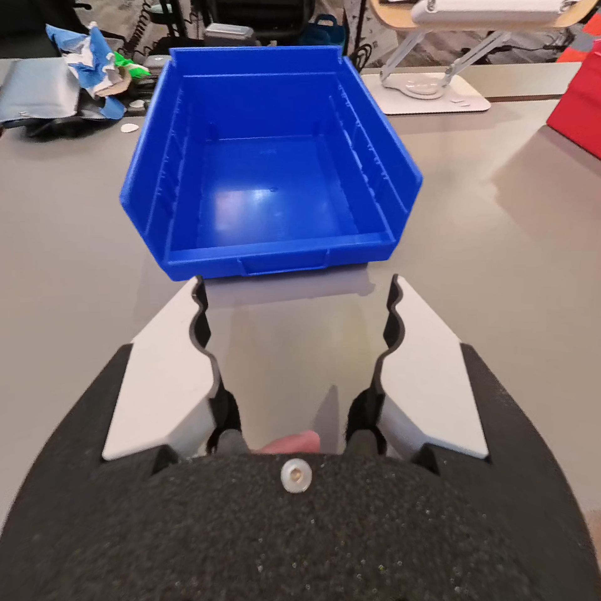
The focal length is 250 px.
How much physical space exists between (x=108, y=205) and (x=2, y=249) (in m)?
0.112

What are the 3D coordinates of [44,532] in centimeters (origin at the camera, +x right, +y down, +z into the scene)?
(-4.6, 4.2, 4.5)

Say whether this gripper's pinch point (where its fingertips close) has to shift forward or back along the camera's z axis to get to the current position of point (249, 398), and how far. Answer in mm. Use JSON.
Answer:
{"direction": "forward", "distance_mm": 48}

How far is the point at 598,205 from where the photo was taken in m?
0.331

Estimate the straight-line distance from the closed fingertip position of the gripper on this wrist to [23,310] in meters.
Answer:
0.272

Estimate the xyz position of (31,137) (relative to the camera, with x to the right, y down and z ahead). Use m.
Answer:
(-0.404, -0.245, 0.378)

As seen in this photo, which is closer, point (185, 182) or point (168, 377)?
point (168, 377)

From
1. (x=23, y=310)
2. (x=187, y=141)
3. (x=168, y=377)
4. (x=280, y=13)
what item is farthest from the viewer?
(x=280, y=13)

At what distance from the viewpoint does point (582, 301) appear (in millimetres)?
254

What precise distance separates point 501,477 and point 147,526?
0.228 ft

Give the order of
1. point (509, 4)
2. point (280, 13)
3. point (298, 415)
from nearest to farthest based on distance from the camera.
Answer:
point (298, 415)
point (509, 4)
point (280, 13)

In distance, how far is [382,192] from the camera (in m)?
0.237

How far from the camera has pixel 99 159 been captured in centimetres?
35.8

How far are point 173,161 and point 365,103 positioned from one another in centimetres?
20.3

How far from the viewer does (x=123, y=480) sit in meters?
0.052

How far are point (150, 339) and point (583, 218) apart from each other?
0.484 meters

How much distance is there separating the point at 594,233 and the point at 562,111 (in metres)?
0.263

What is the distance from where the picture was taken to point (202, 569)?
0.128 feet

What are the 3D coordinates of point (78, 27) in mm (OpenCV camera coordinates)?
(-1034, -1274, 1175)

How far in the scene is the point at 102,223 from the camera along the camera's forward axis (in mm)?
294

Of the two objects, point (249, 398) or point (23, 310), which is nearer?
point (249, 398)

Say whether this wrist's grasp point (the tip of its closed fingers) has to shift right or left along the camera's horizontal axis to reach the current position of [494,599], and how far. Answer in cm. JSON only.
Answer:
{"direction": "right", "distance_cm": 2.8}

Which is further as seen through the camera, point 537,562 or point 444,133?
point 444,133

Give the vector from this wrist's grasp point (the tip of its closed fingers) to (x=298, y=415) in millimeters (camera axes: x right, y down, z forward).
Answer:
(-1, 103, 43)

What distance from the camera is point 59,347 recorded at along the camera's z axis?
218 millimetres

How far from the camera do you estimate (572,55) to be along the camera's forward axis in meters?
1.299

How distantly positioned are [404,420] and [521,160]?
50.5cm
